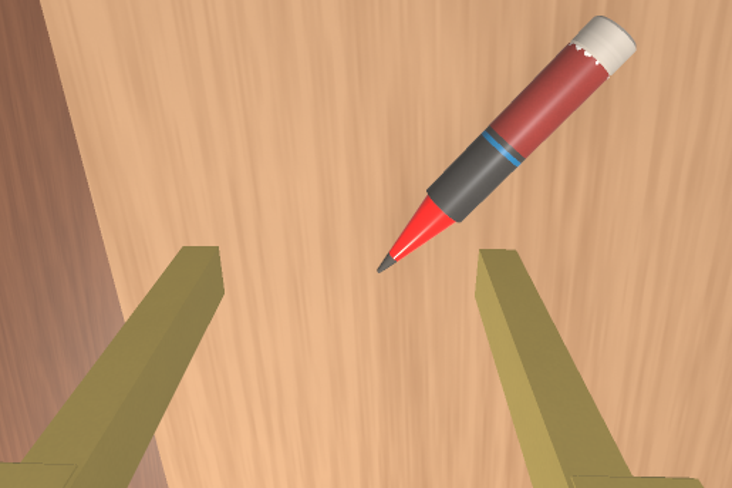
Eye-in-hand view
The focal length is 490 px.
What's the depth of the marker in this frame? -> 16.4 cm
Looking at the image, does the marker sit to the right of the end effector? True or false? -> true
In the wrist view, how should the gripper be shifted to sit in line with the spot at (499, 457)? -> right 7.0 cm, then down 12.2 cm
Is the spot at (304, 391) right of the gripper or left of it? -> left
